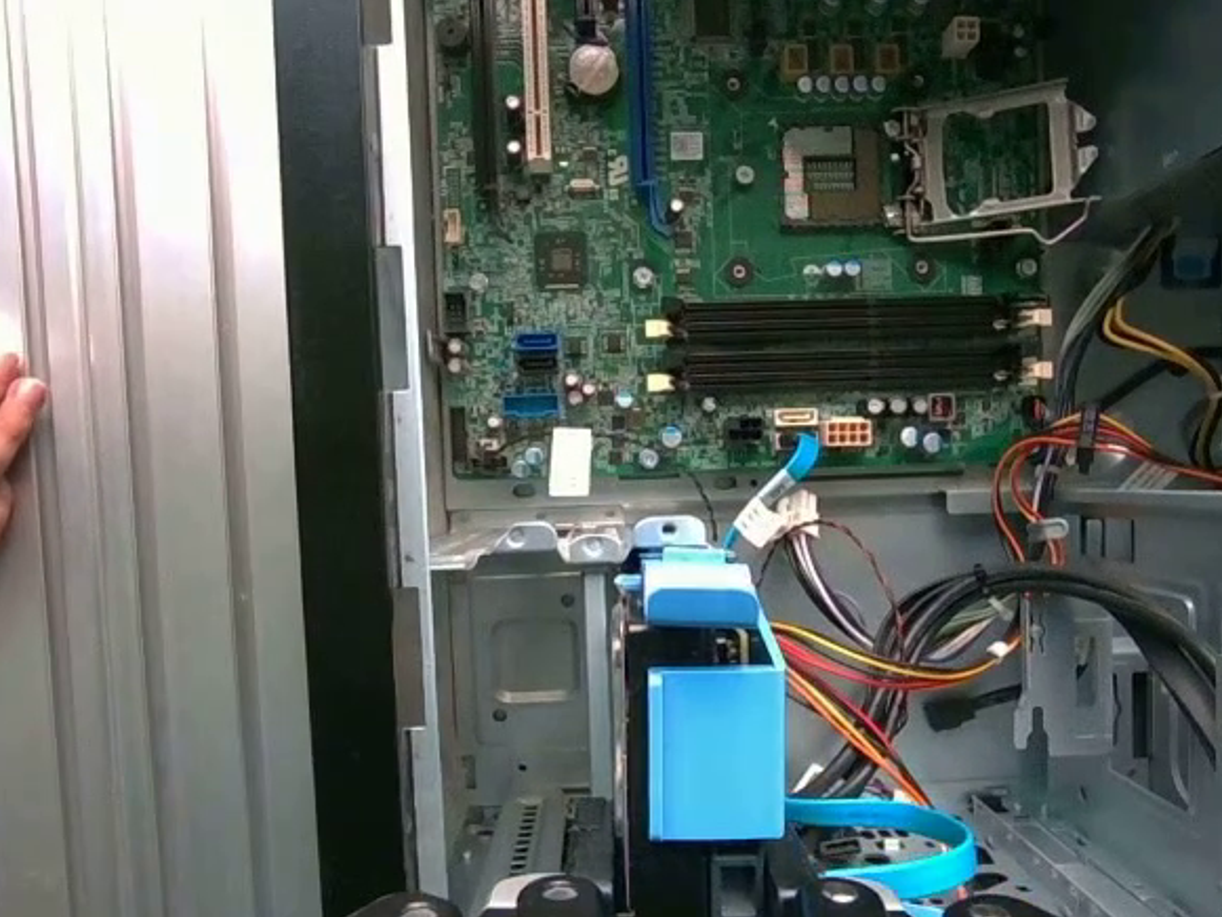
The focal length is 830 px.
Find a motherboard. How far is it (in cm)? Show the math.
Pixel: (735, 234)
Edge pixels: (440, 238), (1040, 238)
Apparent span = 1040 - 440 = 600 px
True span ≈ 24.0 cm
Depth = focal length * true span / apparent span = 830 * 24.0 / 600 = 33.2 cm
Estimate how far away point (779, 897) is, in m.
0.11
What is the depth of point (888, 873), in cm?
18.3
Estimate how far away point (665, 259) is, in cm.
33.2
